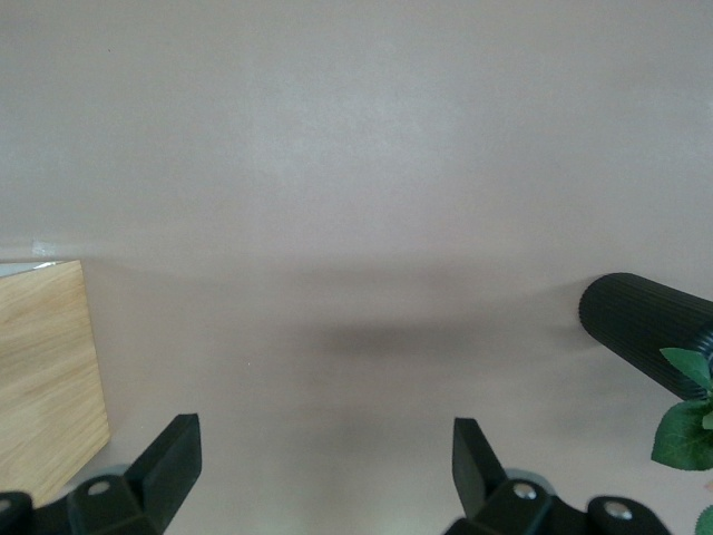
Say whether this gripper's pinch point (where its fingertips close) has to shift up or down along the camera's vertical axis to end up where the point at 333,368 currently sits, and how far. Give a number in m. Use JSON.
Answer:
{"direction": "down", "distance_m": 0.072}

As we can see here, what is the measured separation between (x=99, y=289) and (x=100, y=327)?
52mm

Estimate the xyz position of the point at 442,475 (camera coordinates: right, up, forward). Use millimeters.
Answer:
(117, -289, 601)

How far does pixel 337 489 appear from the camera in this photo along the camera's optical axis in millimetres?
609

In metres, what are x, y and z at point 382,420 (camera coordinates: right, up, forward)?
(0.032, -0.206, 0.586)

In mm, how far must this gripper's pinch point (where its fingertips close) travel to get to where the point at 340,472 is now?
494

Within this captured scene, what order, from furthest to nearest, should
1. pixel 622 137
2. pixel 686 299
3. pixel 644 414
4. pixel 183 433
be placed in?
pixel 644 414, pixel 622 137, pixel 686 299, pixel 183 433

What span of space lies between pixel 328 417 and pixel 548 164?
0.431 metres

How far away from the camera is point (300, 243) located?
1.776ft

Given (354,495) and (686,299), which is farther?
(354,495)

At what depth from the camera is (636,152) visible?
0.512 metres

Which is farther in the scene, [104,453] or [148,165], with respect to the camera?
[104,453]

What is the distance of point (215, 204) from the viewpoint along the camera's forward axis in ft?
1.752

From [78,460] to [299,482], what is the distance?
283 mm

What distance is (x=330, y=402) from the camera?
0.583 m

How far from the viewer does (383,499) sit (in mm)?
611

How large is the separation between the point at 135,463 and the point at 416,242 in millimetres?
447

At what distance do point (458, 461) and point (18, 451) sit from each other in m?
0.512

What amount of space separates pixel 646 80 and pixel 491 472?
55.6cm

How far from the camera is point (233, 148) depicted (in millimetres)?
521

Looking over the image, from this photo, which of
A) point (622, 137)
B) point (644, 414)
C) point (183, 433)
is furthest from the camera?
point (644, 414)

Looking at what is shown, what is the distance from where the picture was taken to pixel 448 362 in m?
0.568

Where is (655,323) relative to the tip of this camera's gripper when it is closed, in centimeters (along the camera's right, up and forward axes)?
(29.7, 0.7, 24.8)

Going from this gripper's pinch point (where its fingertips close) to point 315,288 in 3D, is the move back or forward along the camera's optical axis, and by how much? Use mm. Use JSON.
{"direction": "forward", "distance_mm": 388}

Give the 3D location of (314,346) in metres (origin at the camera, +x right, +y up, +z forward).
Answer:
(-0.059, -0.101, 0.567)

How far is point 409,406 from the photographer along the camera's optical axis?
0.581m

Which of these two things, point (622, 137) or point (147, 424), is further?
point (147, 424)
